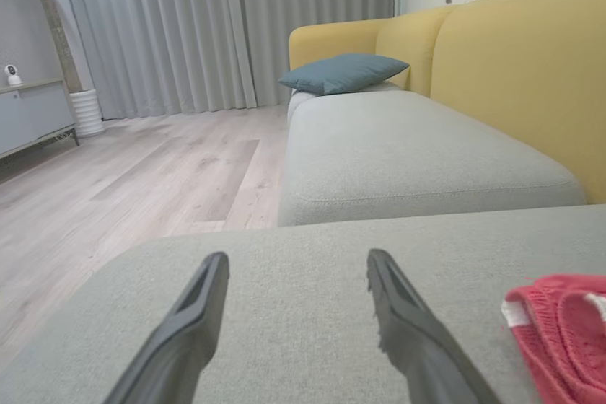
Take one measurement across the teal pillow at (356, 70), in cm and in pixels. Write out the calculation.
Actual span ≈ 52.5 cm
Opposite edges: (293, 88), (397, 59)
Span in pixels = √((397 − 293)² + (88 − 59)²) = 108 px
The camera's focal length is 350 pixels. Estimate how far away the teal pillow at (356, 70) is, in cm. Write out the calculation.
Distance from the camera = focal length × actual span / span in pixels = 350 × 52.5 / 108 = 170.1 cm
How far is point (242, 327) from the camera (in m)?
0.30
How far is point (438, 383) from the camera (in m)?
0.07
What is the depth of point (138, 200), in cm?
162.1
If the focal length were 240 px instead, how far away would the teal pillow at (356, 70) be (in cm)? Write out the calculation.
Distance from the camera = focal length × actual span / span in pixels = 240 × 52.5 / 108 = 116.7 cm
